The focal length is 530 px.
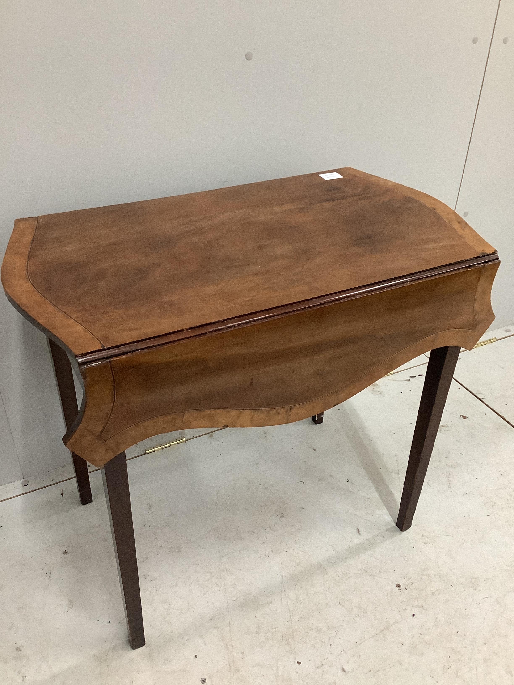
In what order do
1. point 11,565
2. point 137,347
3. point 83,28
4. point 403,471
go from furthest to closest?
1. point 403,471
2. point 11,565
3. point 83,28
4. point 137,347

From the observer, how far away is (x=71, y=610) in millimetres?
1118

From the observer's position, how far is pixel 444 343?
3.08ft

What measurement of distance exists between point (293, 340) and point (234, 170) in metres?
0.67

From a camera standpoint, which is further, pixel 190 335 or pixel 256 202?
pixel 256 202

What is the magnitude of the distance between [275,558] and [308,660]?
23 centimetres

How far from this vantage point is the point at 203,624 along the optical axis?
1094mm

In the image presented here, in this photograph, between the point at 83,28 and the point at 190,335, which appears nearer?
the point at 190,335

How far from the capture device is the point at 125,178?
3.87 feet

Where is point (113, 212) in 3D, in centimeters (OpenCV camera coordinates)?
(-29, -26, 105)

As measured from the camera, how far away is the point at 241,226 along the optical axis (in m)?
0.97

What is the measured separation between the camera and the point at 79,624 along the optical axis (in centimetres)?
109

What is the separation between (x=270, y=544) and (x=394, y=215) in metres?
0.80

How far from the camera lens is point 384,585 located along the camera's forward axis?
116cm

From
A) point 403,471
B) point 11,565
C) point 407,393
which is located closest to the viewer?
point 11,565

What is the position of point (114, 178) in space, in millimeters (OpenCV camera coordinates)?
(-316, -366, 1169)

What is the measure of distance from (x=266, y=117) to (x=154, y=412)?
0.84 m

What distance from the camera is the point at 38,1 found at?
0.96 metres

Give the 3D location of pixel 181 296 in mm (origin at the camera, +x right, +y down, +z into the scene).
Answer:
(-109, -66, 758)

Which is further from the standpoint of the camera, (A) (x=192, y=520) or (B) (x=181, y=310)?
(A) (x=192, y=520)

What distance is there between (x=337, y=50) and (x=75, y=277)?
2.88ft

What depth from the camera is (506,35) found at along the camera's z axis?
4.66 ft

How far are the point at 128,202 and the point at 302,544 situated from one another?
90 centimetres
